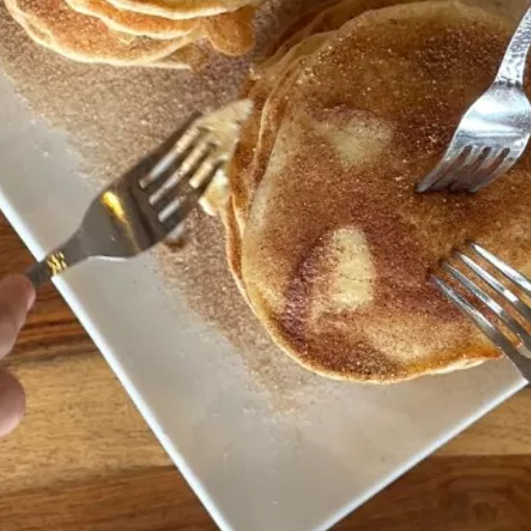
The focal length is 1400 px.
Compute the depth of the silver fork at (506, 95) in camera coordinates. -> 19.9 inches.
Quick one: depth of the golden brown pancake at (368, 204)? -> 20.1 inches.
